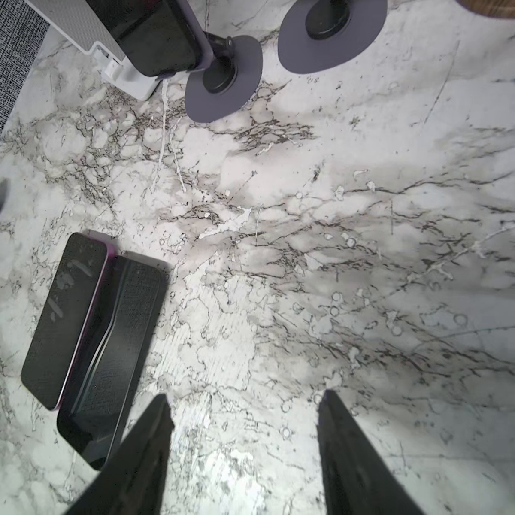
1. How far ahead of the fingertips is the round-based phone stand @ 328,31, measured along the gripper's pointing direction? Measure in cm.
20 cm more.
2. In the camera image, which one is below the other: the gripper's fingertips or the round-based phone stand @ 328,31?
The gripper's fingertips appear below the round-based phone stand @ 328,31 in the camera image.
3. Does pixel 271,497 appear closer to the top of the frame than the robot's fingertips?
No.
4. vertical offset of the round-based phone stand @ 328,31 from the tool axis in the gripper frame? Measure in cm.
You'd move 13 cm up.
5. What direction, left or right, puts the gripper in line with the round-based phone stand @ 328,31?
Right, that's it.
